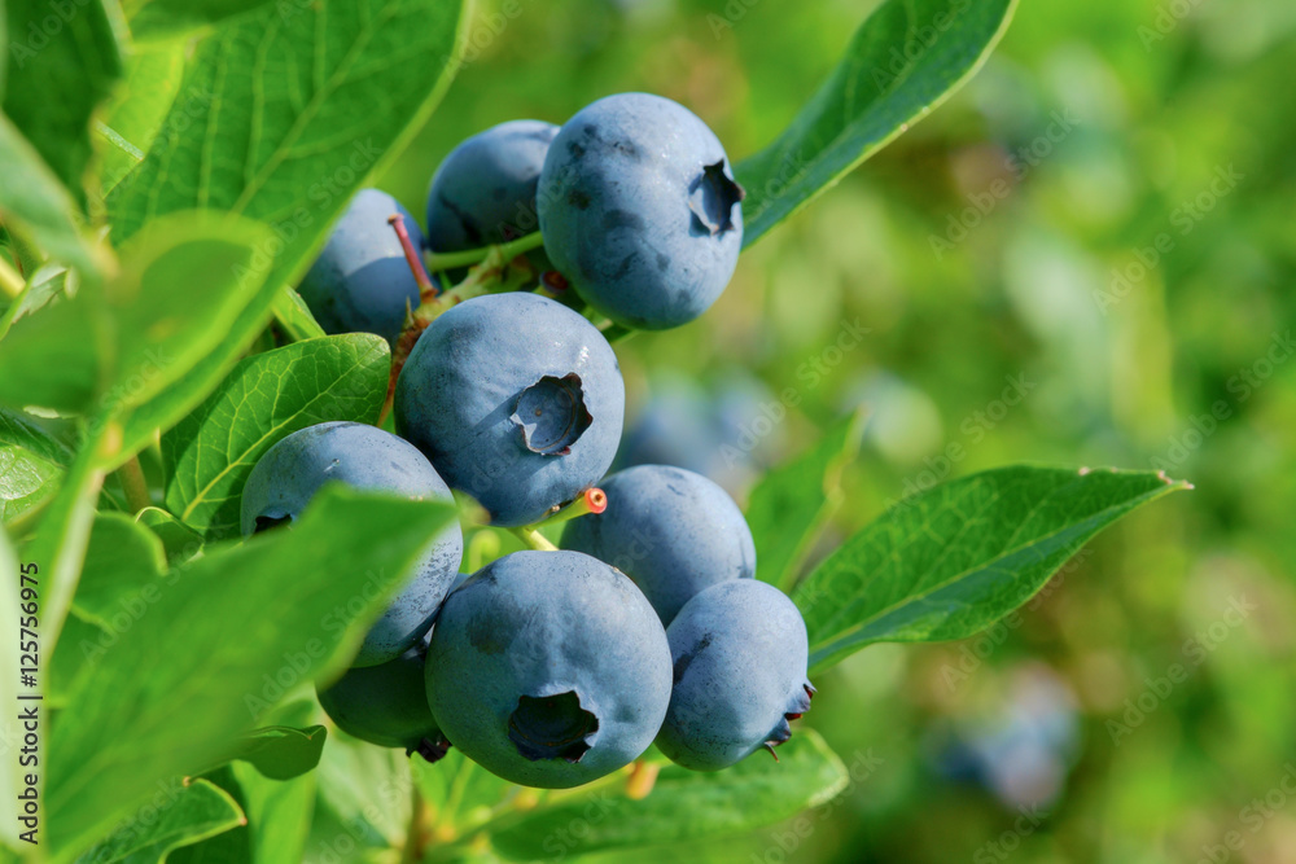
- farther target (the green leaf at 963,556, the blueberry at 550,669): The green leaf
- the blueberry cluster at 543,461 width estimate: 4.6 cm
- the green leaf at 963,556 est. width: 1.2 cm
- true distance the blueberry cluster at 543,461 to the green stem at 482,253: 2.4 cm
